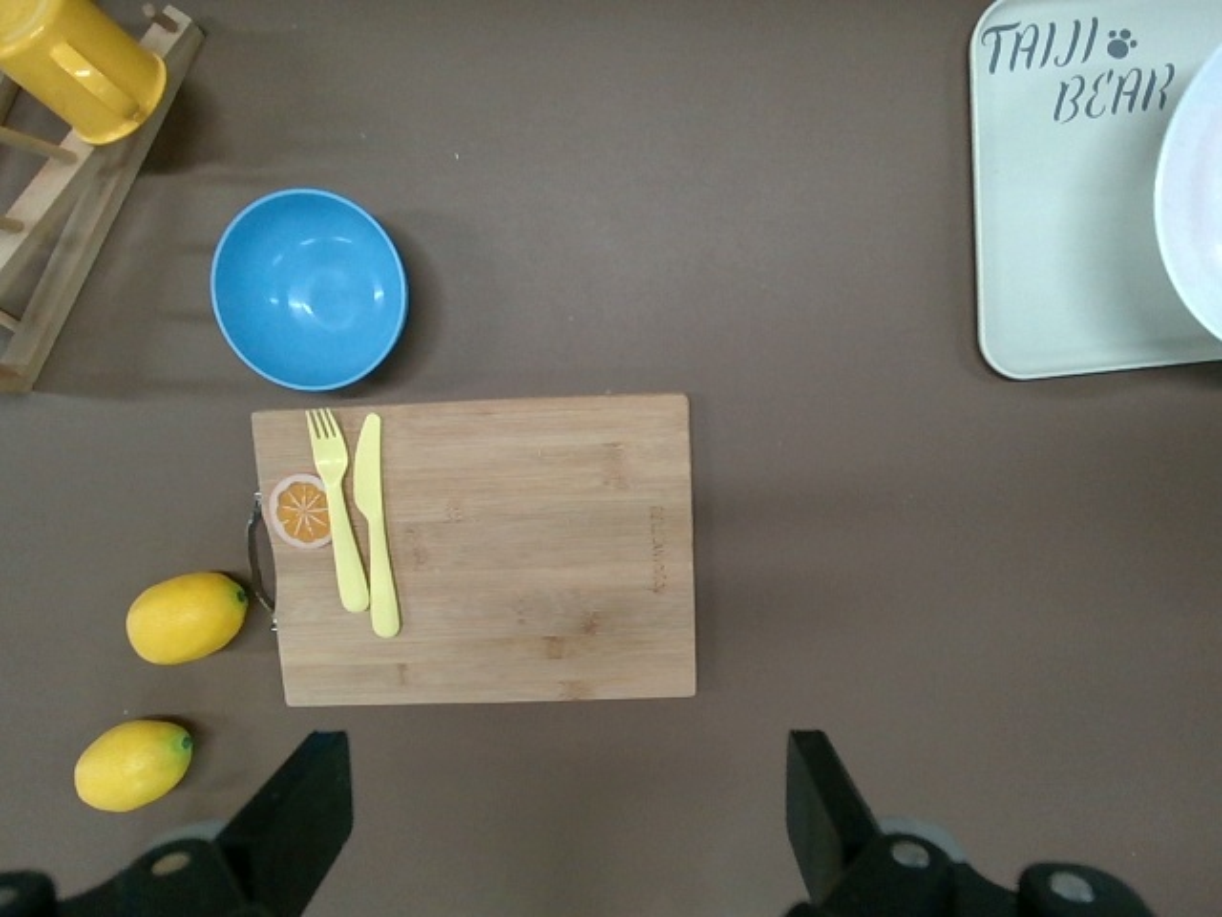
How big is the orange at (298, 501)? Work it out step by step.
True span ≈ 5.6 cm
Endpoints: (298, 474), (298, 547)
Apparent span = 547 - 474 = 73 px
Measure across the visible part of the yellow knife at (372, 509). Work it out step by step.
True span ≈ 16.5 cm
Endpoints: (364, 423), (384, 636)
Apparent span = sqrt((384 - 364)^2 + (636 - 423)^2) = 214 px
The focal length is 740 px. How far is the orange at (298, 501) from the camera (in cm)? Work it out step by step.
Depth = focal length * true span / apparent span = 740 * 5.6 / 73 = 56.8 cm
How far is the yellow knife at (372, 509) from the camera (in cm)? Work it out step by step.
Depth = focal length * true span / apparent span = 740 * 16.5 / 214 = 57.1 cm
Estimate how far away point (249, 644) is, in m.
0.593
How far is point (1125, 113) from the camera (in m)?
0.521
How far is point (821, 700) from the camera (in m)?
0.589
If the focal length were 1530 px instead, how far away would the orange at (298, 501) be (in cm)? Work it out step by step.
Depth = focal length * true span / apparent span = 1530 * 5.6 / 73 = 117.4 cm
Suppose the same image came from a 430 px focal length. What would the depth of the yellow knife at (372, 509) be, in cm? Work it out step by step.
Depth = focal length * true span / apparent span = 430 * 16.5 / 214 = 33.2 cm
